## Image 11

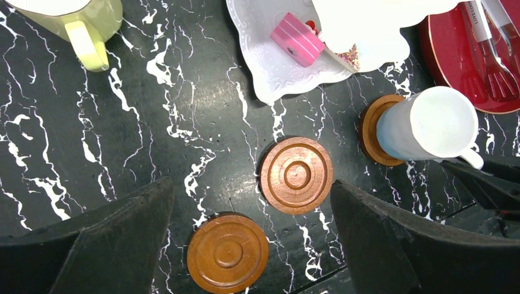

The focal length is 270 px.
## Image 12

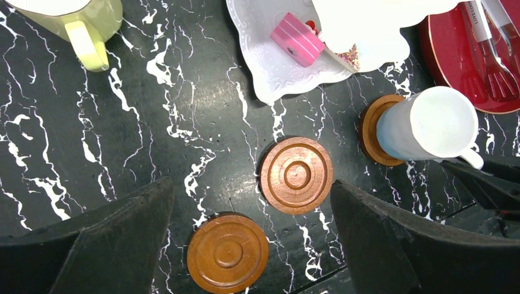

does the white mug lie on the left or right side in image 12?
right
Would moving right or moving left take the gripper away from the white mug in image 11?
left
